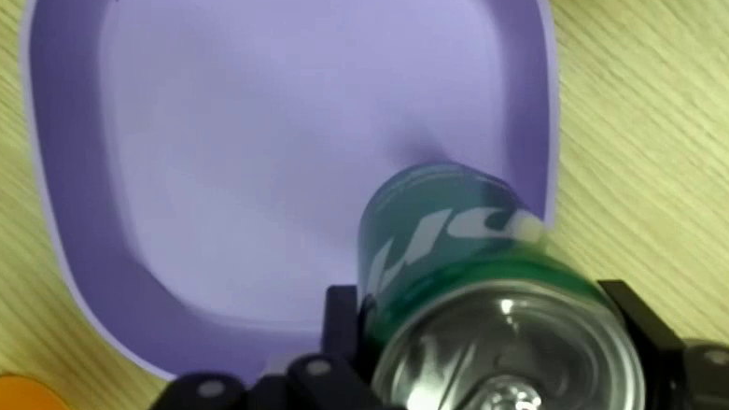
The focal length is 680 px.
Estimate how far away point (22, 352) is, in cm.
30.7
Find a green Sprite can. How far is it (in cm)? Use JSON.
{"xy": [497, 341], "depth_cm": 13.1}
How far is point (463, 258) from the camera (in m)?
0.138
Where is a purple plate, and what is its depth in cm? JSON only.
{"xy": [273, 58], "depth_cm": 25.3}
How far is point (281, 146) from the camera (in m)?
0.263
